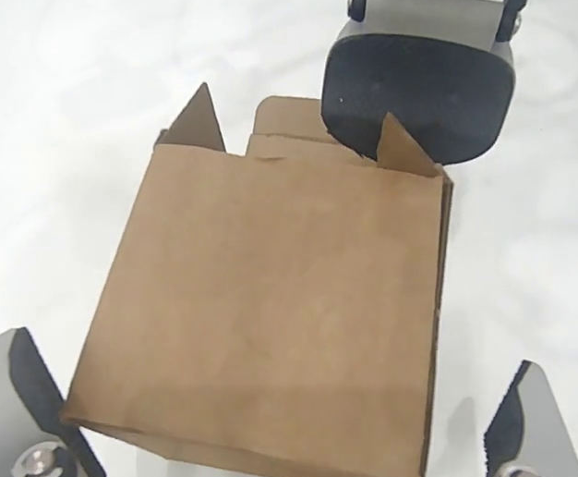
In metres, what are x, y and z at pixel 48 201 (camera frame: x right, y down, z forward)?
(-0.122, -0.019, 0.232)

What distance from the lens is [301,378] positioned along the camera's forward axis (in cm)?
8.8

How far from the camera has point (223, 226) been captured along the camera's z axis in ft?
0.364

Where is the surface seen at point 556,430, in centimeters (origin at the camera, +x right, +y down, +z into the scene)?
(6.0, 4.2, 9.1)

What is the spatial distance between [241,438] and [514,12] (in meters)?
0.136

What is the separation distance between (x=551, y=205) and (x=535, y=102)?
68 mm

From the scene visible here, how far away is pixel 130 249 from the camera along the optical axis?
0.109 meters

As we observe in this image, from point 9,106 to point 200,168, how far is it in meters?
0.212

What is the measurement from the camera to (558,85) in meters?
0.262

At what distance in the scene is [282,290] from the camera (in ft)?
0.325

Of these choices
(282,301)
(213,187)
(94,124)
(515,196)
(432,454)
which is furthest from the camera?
(94,124)

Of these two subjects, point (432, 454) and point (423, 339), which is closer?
point (423, 339)

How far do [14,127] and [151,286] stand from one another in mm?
214

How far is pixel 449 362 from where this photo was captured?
0.575 ft

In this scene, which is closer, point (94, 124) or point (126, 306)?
point (126, 306)

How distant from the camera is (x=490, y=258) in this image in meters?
0.203

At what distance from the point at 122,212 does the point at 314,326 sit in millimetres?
162

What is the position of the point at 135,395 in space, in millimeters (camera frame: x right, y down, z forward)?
(-33, 32, 88)

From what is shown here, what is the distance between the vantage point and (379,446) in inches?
3.28

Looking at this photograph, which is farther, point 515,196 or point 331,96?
point 515,196

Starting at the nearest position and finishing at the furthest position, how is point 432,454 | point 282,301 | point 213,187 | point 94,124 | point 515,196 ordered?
1. point 282,301
2. point 213,187
3. point 432,454
4. point 515,196
5. point 94,124

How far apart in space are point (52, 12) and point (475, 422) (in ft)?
1.151

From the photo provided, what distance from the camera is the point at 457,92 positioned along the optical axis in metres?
0.147
